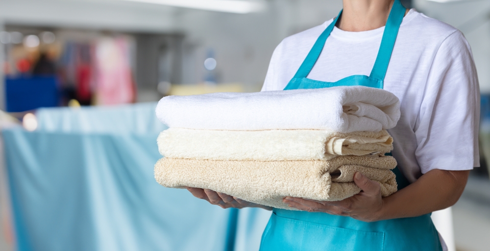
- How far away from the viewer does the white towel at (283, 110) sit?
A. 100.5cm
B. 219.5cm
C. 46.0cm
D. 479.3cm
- A
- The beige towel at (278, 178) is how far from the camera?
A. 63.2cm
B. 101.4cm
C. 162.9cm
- B
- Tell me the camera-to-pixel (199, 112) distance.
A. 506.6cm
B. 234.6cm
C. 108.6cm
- C
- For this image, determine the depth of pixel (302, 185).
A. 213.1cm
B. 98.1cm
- B
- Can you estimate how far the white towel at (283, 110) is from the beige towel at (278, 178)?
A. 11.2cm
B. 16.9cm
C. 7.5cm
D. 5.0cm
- A
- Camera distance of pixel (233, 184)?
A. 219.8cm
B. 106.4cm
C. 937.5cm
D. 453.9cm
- B
